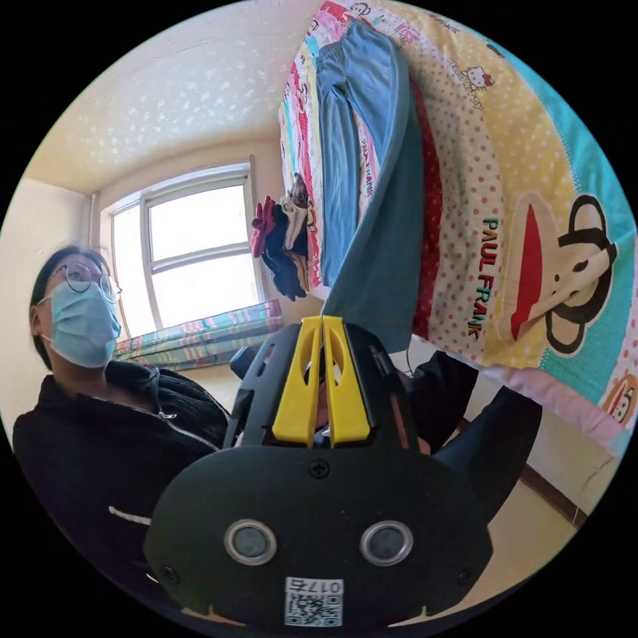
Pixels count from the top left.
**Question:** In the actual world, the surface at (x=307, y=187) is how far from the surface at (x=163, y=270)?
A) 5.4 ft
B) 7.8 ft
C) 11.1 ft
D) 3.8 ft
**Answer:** A) 5.4 ft

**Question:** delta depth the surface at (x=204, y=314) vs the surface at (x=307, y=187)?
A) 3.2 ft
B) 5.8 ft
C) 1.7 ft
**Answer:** A) 3.2 ft

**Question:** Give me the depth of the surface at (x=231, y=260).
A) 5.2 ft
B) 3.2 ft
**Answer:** A) 5.2 ft

